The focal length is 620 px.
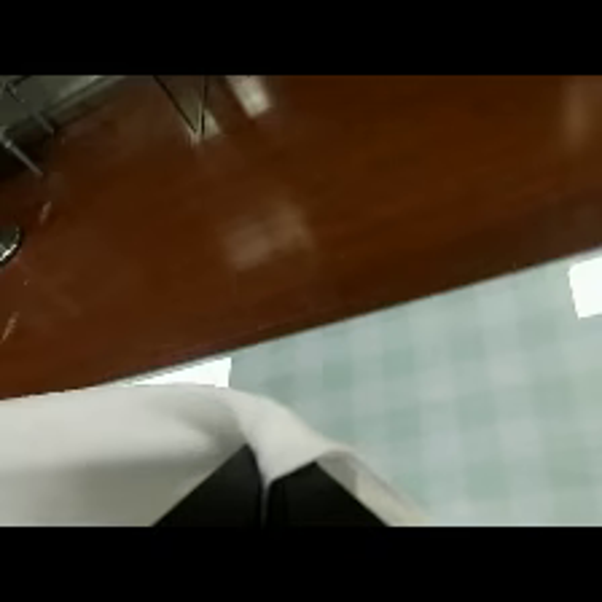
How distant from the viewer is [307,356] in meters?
0.78

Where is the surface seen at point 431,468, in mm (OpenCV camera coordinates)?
(181, 143, 656)

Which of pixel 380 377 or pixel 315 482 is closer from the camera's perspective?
pixel 315 482

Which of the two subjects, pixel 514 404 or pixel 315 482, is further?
pixel 514 404

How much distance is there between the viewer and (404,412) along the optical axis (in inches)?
27.42

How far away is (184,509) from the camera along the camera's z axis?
138mm

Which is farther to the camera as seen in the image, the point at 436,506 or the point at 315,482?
the point at 436,506

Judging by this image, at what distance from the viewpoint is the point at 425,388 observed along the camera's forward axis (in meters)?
0.70

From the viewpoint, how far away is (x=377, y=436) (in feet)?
2.29

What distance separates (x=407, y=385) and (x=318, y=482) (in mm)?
575

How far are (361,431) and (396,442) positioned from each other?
0.04 meters

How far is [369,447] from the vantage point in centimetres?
69.4

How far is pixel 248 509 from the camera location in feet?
0.49

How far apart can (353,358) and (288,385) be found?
8.8 cm

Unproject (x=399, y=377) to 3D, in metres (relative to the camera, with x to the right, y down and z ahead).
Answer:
(0.161, 0.050, 0.718)

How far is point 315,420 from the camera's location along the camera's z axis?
0.74m

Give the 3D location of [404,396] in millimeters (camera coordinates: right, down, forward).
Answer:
(164, 71, 705)

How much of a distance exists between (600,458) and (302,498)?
54.1 cm

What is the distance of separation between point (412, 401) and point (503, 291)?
0.547 feet

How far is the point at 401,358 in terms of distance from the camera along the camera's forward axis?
0.73 m

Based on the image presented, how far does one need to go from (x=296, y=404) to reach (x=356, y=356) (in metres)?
0.09
